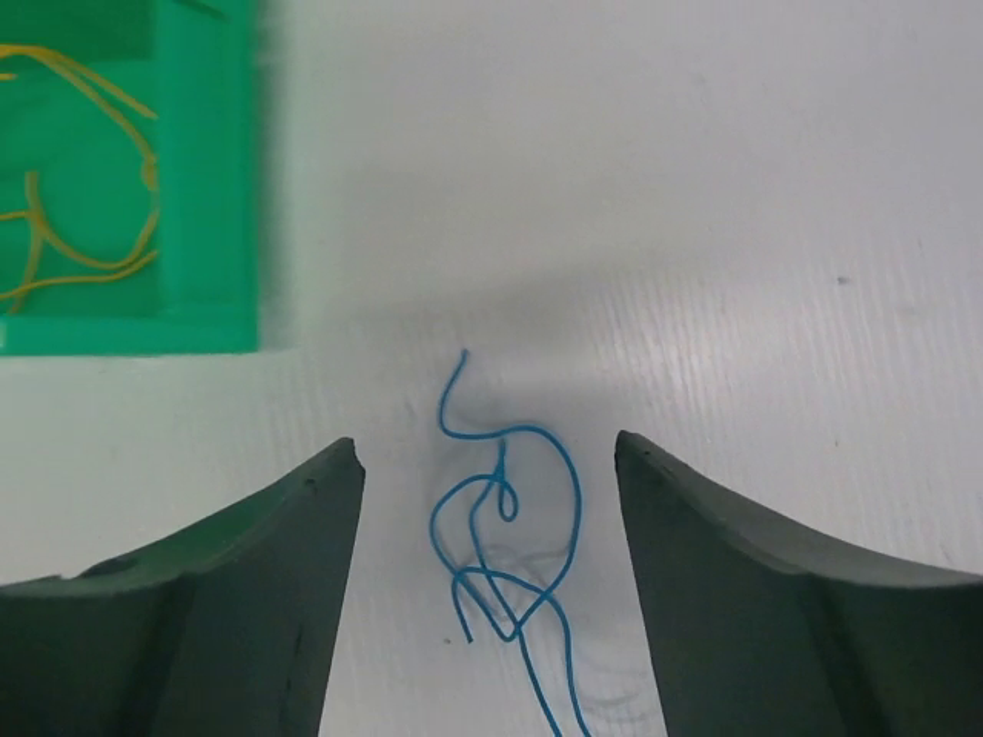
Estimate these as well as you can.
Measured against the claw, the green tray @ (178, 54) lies left.
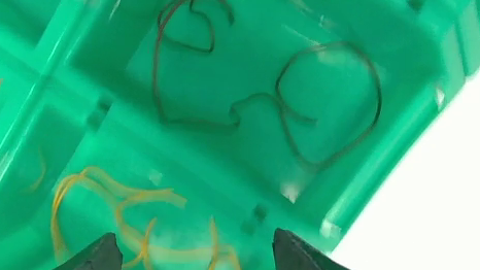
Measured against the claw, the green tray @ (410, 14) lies right.
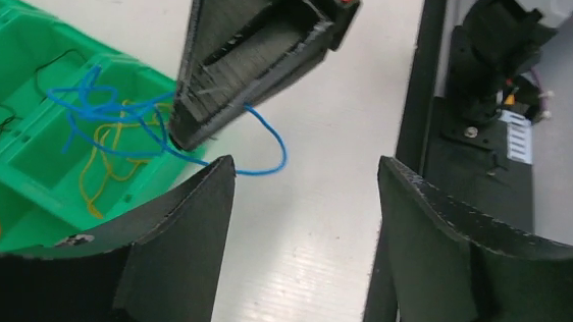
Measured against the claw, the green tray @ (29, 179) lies left.
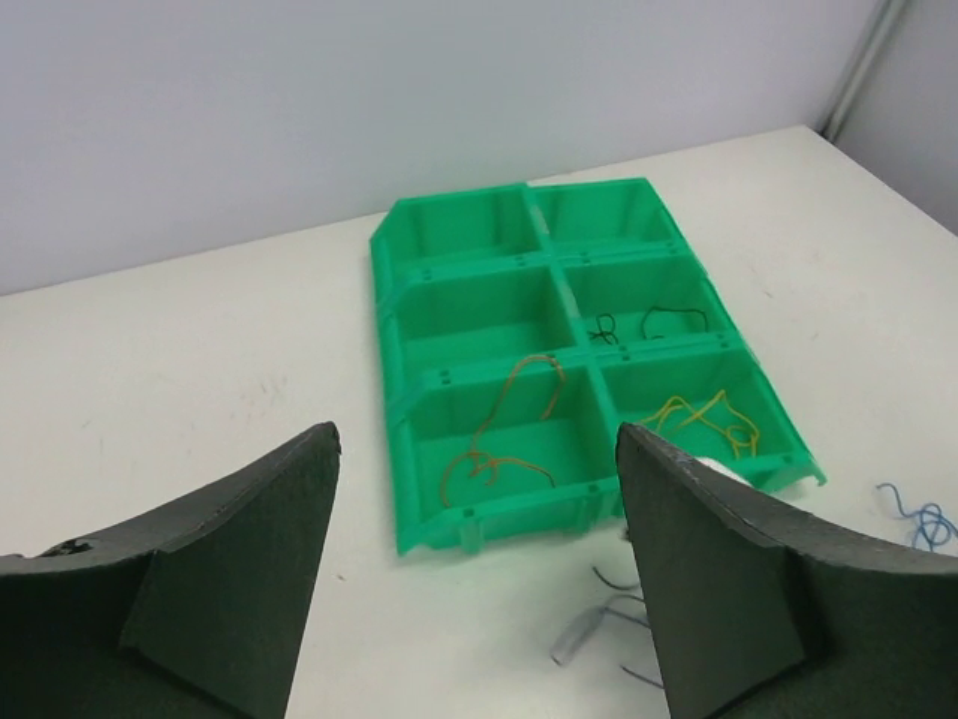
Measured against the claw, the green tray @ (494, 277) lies right.
